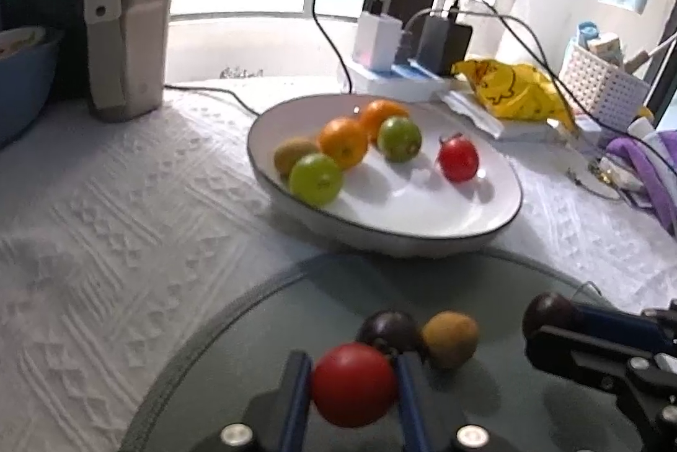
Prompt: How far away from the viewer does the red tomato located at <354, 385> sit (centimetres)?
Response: Roughly 10.8 centimetres from the viewpoint.

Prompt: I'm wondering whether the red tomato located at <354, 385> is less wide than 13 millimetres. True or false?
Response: false

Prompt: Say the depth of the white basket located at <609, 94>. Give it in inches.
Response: About 13.9 inches from the camera.

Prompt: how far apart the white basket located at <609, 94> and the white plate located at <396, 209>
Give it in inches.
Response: The distance is about 14.6 inches.

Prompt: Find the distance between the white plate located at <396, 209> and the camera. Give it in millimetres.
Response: Maybe 225 millimetres.

